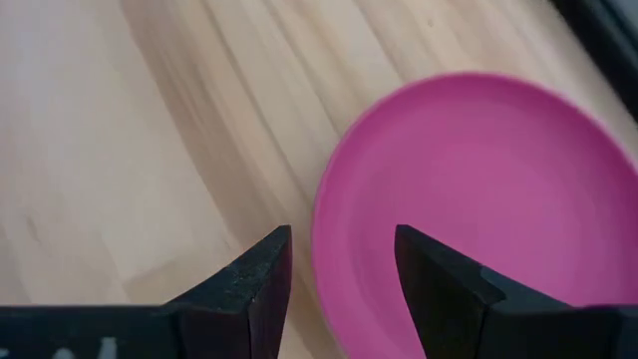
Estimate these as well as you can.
The straight-line distance between the gripper tips and the magenta plate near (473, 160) is 13.7cm.
